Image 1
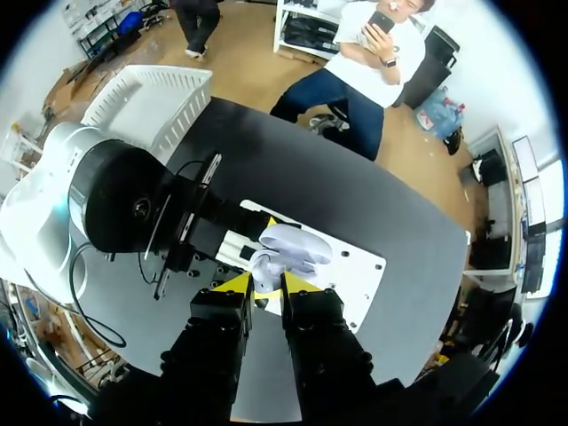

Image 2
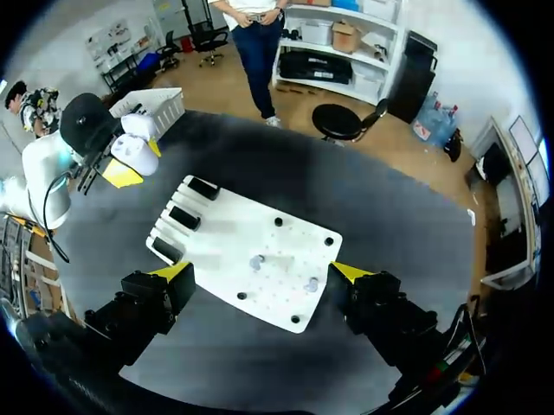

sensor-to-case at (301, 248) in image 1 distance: 0.120 m
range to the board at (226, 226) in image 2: 0.279 m
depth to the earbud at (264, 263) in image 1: 0.113 m
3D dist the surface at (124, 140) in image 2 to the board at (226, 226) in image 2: 0.197 m
